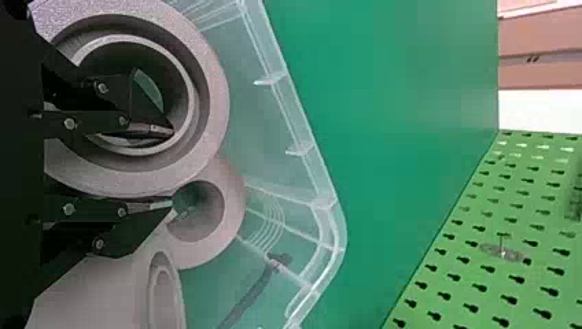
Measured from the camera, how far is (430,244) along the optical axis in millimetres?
711

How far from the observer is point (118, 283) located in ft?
0.45

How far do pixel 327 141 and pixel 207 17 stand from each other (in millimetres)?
276

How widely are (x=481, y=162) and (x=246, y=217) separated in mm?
843

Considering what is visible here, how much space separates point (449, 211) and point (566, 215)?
23.0 cm

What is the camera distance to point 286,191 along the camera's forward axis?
226 mm

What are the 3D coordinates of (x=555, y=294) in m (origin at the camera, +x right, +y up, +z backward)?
(0.497, -0.240, -0.554)

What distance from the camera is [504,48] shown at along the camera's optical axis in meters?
1.57

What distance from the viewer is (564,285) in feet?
1.80

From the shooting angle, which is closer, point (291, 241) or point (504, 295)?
point (291, 241)

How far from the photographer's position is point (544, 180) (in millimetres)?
741

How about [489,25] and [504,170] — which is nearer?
[489,25]

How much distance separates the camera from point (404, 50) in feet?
1.65

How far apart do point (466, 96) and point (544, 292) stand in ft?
1.46

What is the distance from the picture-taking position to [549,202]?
0.69m

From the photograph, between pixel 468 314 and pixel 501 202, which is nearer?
pixel 468 314

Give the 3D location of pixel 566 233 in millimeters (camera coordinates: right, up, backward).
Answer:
(580, -141, -621)
